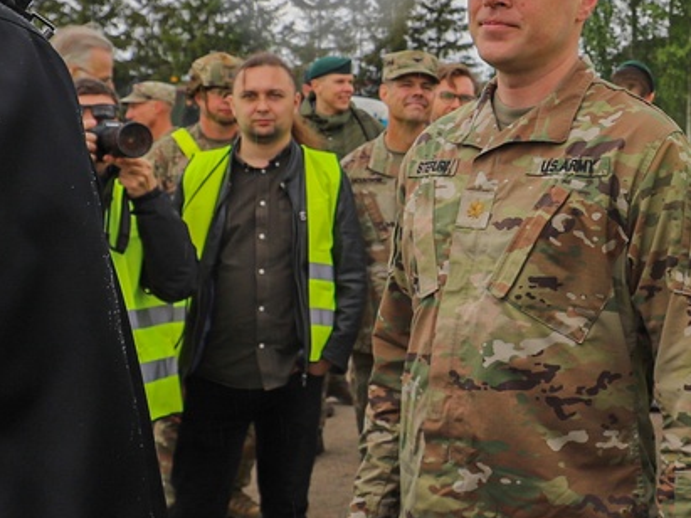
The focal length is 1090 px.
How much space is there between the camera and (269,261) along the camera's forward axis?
4.53 meters

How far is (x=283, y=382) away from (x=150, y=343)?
0.55m

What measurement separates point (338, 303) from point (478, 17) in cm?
220

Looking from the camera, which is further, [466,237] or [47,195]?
[466,237]

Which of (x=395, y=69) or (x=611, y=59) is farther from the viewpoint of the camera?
(x=611, y=59)

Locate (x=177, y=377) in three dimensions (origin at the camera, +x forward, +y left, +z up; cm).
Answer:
(433, 65, -45)

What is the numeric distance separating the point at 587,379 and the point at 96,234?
4.74 feet

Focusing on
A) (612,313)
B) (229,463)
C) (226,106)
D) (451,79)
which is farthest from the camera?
(451,79)

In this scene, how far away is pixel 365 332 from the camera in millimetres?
5415

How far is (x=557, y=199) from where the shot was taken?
2.37 m

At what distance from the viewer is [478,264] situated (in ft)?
8.01

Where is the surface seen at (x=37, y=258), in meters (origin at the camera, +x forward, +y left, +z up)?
(1.09, 0.30, 0.00)

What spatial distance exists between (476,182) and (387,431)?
2.17ft

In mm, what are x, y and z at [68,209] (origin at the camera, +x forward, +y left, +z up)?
(1123, 282, 52)

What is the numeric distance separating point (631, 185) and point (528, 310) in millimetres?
346

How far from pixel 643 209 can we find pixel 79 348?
4.96 ft

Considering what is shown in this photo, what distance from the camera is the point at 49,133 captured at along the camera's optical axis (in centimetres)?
112

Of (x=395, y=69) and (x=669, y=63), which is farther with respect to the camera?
(x=669, y=63)

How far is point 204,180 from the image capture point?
4617 mm

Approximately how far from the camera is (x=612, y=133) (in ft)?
7.82

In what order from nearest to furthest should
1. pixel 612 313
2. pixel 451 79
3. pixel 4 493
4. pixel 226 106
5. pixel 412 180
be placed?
pixel 4 493 → pixel 612 313 → pixel 412 180 → pixel 226 106 → pixel 451 79

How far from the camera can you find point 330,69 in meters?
8.52

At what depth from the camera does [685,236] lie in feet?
7.44
